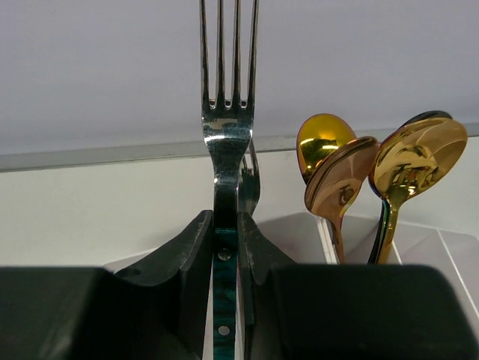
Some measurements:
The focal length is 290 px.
The gold spoon located at (x=337, y=180) is positioned to the gripper's right.
Looking down the gripper's axis, the fingertips are behind the fork located at (x=227, y=119) by 2.3 cm.
Relative to the camera, the gold spoon located at (x=337, y=180) sits at a depth of 12.9 cm.
